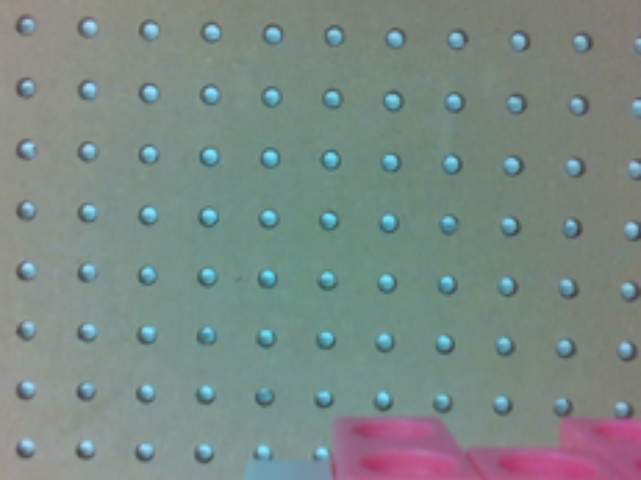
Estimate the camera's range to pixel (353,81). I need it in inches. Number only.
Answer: 13.3
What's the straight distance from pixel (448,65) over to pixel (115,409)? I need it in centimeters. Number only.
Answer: 19.0
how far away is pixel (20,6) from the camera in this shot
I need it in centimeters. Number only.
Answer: 33.6
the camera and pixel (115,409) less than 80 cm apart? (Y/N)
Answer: Y
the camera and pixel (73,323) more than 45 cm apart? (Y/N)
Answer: N
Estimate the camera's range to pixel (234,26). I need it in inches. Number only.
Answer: 13.2
